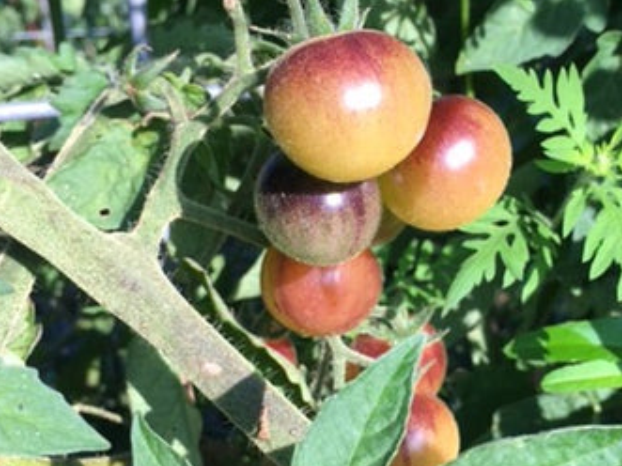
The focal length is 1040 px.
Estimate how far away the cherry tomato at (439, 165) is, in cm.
18.9
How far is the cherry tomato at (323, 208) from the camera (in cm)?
18.0
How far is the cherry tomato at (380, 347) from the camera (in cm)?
22.1
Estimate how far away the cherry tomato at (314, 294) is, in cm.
19.5
